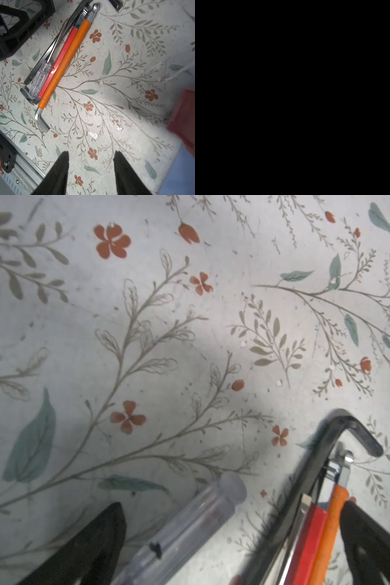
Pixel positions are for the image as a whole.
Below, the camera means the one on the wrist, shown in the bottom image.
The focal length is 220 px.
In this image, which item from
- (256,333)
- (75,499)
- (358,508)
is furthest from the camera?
(256,333)

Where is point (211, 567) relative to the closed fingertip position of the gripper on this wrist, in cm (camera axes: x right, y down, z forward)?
(-0.7, 3.3, 1.8)

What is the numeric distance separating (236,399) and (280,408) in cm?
2.9

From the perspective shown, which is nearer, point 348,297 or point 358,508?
point 358,508

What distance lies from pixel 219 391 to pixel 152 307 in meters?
0.052

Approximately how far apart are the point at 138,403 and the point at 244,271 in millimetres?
93

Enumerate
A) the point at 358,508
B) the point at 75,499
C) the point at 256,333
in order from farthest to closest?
the point at 256,333
the point at 75,499
the point at 358,508

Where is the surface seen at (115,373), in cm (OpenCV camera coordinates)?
(-3.5, -0.7, 11.0)

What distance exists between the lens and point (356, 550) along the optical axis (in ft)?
0.243

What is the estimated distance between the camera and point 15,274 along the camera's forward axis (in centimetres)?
10.5

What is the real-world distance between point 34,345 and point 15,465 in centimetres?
4.6

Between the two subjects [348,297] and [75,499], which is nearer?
[75,499]

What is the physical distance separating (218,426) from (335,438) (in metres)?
0.075

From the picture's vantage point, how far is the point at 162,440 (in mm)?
111

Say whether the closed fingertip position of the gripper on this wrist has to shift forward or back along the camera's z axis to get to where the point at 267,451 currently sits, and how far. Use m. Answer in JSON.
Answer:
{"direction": "forward", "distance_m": 0.029}

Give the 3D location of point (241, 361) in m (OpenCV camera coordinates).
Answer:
(0.027, -0.015, 0.123)

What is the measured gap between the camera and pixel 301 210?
0.462ft

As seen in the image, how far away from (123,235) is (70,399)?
0.255 feet

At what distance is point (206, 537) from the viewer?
10.8 cm

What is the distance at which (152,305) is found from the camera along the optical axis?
11.5 cm

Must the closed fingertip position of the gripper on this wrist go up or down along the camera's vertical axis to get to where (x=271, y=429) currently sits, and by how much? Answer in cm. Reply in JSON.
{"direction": "up", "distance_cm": 2.9}

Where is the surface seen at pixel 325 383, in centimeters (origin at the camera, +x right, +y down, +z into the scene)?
(8.7, -0.4, 13.4)

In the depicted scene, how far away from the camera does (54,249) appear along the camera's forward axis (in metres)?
0.109

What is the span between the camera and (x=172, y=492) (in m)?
0.111

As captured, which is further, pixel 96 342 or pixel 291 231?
pixel 291 231

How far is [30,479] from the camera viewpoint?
0.329 feet

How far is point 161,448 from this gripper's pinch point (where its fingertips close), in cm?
4.3
